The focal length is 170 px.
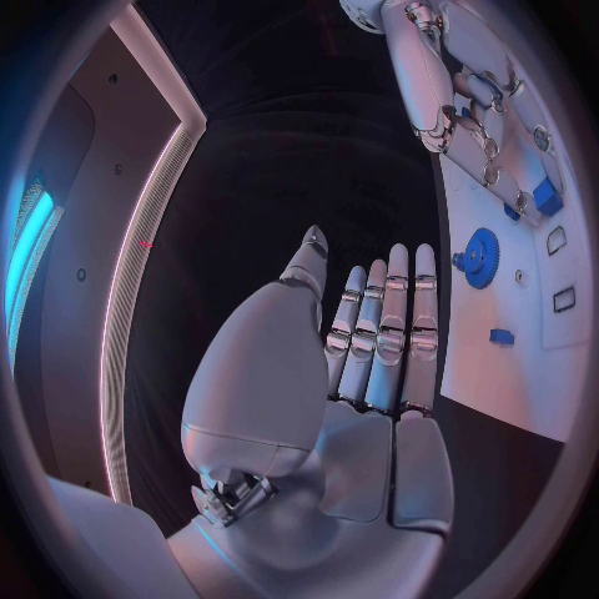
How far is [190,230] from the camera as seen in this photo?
781 mm

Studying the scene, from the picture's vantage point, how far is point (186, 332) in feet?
2.116

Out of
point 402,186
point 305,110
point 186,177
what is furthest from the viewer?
point 186,177

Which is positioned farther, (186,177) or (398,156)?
(186,177)

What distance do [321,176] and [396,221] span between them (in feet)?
1.085

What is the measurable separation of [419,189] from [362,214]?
266mm

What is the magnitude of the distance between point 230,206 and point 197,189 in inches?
15.04

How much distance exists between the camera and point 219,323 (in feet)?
2.004

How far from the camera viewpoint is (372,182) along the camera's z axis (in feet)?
1.878

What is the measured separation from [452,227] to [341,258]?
340 mm

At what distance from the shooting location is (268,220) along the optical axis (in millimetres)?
646

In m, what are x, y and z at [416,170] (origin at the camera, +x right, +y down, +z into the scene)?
(0.467, -0.428, 0.539)

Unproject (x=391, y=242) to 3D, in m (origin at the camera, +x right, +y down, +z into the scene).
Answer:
(0.290, -0.150, 0.510)

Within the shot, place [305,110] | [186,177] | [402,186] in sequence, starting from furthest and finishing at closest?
[186,177] > [305,110] > [402,186]

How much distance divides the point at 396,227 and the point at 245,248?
56.3cm

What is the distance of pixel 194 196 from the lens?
848 mm

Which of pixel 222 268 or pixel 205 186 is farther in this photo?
pixel 205 186

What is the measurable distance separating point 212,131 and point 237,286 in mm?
1242

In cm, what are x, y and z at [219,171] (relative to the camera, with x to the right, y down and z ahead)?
(-49.6, -60.5, 83.1)

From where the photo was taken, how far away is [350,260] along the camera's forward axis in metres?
0.532

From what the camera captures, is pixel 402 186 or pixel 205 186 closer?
pixel 402 186

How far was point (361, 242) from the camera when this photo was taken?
1.753 ft

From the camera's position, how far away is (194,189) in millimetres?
871
